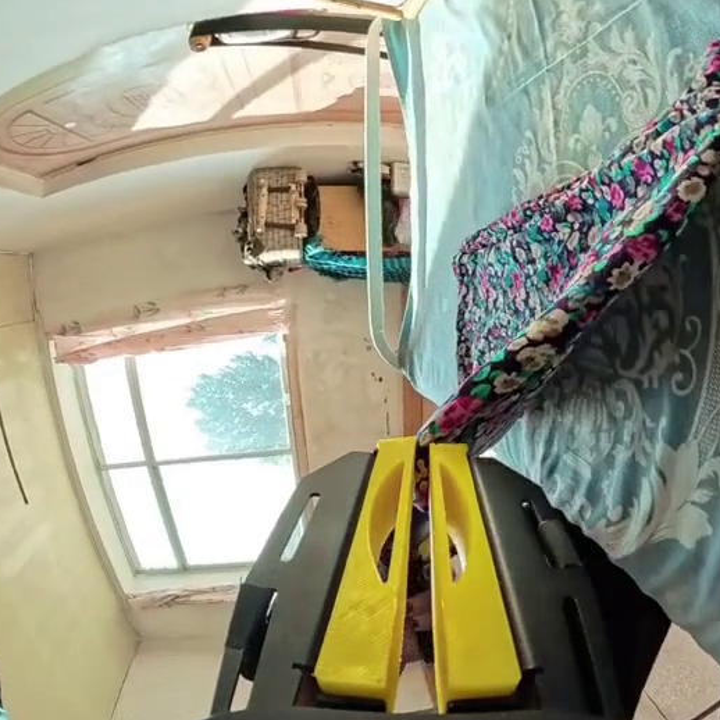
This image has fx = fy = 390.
Question: How much distance separates the camera from point [426, 170]? Report lengths in m. Answer in JSON.
Answer: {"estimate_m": 0.72}

Question: In terms of depth, which comes first from the camera: point [378, 416] or point [571, 199]? Answer in JSON.
Answer: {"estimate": "point [571, 199]"}

Question: what depth is point [355, 287] at
Report lengths in m. Answer in JSON.
Answer: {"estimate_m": 2.89}

Question: Depth estimate for point [394, 401], please. Report lengths in m. Answer in JSON.
Answer: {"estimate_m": 3.04}

Question: Looking at this photo, what's the depth of point [234, 213]? Report lengths in m. Answer in JSON.
Answer: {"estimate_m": 2.71}

